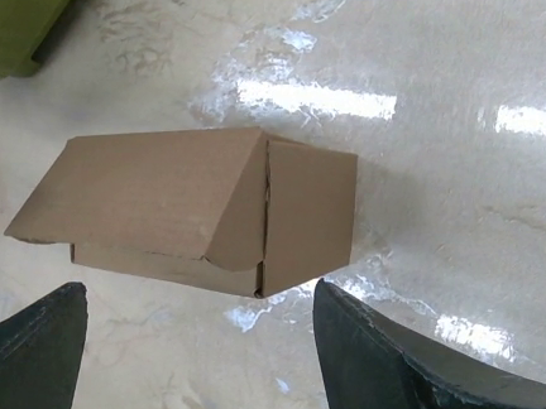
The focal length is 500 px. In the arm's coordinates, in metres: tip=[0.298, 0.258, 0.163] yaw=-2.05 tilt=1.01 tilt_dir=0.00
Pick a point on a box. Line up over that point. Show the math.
Box: pixel (240, 211)
Going straight down, the gripper lands at: (280, 274)
Gap right in the image ≈ -0.001 m
Gap up in the image ≈ 0.024 m
Image right, in the arm's axes = (cos(yaw), sin(yaw)) = (cos(-2.05), sin(-2.05)) = (-0.461, -0.887)
Image up, in the arm's axes = (-sin(yaw), cos(yaw)) = (0.887, -0.461)
Move = gap right * image right + gap up * image up = -0.001 * (-0.461, -0.887) + 0.024 * (0.887, -0.461) = (0.022, -0.010) m
Target = tip + move = (0.298, 0.258) + (0.022, -0.010) = (0.320, 0.248) m
Distance to move = sqrt(0.022^2 + (-0.010)^2) = 0.024 m
Lined up before the move (within 0.02 m)? 0.024 >= 0.02, so no
